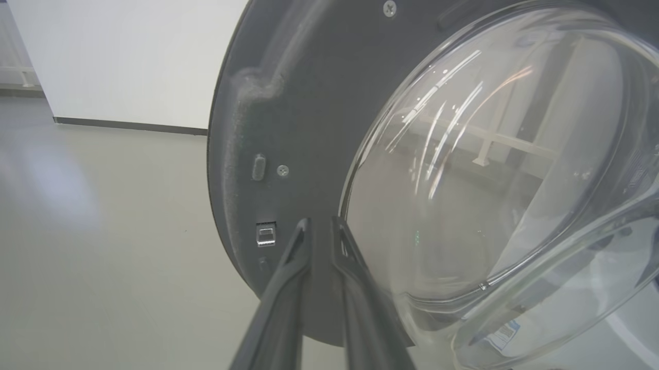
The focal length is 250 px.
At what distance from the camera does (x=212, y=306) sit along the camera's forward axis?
21.93 inches

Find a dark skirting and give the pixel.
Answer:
(129, 126)

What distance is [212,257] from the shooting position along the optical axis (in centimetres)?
67.2
